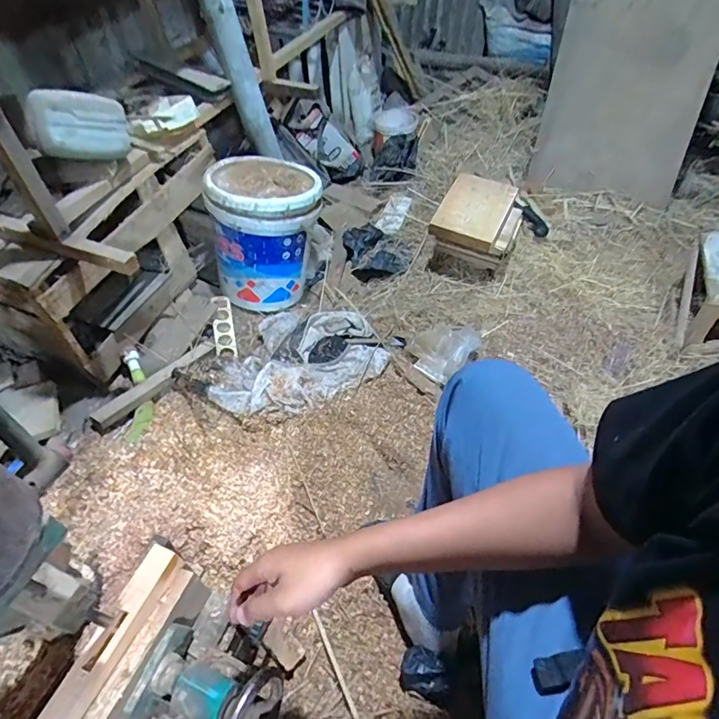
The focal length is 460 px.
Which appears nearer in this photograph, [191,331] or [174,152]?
[174,152]

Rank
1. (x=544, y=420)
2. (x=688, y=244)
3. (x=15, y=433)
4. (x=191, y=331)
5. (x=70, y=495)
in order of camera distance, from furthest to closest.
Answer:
(x=688, y=244) → (x=191, y=331) → (x=70, y=495) → (x=544, y=420) → (x=15, y=433)

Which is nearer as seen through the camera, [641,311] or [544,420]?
[544,420]

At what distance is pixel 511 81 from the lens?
202.4 centimetres

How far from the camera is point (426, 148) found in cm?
177.9

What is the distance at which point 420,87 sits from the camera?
2.04 meters

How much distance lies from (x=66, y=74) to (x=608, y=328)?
5.838 ft

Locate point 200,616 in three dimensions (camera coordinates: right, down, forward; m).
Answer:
(-0.230, 0.371, 0.661)

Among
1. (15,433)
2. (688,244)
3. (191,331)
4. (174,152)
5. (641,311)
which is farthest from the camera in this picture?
(688,244)

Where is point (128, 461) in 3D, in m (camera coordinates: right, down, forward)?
(-0.473, 0.208, 0.940)

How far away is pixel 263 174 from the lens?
48.25 inches

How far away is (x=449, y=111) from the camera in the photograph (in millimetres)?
1942

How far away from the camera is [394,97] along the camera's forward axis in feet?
6.69

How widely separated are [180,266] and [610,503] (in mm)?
1180

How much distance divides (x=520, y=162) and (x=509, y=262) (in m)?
0.64

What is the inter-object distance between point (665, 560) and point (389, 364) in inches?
38.24

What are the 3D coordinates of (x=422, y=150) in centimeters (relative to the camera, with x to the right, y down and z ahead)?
(24.1, -80.3, 176.3)

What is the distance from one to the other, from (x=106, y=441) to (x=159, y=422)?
112 millimetres

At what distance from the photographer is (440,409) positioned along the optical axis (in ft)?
1.99

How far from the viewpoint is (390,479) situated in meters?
1.04

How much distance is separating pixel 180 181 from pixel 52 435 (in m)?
0.67

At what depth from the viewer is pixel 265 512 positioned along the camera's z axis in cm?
89.8

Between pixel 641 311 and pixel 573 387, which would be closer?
pixel 573 387
